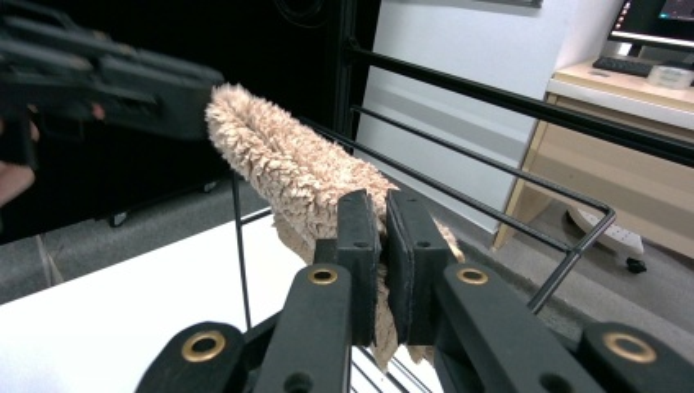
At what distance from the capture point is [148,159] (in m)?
1.43

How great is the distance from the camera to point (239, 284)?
46.4 cm

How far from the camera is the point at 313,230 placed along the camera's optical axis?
133 mm

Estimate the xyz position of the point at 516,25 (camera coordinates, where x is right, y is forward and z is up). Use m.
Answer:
(0.553, 1.150, 0.556)

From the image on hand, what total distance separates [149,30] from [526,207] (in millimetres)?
1542

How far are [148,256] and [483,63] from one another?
1.22 m

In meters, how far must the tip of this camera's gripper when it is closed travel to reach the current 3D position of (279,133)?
0.07

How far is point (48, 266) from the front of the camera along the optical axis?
1.27 m

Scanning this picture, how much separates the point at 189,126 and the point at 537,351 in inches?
5.95

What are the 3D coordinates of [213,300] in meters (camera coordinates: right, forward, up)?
(-0.164, 0.439, -0.129)

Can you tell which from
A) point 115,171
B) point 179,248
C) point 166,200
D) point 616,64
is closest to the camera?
point 179,248

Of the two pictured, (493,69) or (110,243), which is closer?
(493,69)

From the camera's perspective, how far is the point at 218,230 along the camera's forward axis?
1.796ft

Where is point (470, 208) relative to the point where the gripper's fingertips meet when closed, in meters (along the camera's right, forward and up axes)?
(0.526, 1.420, -0.047)

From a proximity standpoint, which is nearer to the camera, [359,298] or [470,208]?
[359,298]

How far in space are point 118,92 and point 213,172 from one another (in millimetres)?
1604

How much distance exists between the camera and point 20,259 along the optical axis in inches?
50.50

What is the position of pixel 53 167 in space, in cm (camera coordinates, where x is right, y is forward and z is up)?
(-101.4, 122.0, 9.8)

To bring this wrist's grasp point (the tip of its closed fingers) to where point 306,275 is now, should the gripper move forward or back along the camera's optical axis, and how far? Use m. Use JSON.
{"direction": "back", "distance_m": 0.044}

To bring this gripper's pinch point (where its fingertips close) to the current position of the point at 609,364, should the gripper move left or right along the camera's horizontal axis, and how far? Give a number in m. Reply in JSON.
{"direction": "right", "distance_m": 0.028}

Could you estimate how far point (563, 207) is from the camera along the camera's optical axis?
5.935 feet

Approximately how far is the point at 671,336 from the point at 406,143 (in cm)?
118.3

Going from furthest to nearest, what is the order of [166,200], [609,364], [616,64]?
[166,200] → [616,64] → [609,364]

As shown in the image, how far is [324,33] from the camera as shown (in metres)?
1.49

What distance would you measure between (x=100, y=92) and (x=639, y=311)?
5.517 feet

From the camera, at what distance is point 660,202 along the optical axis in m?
1.06
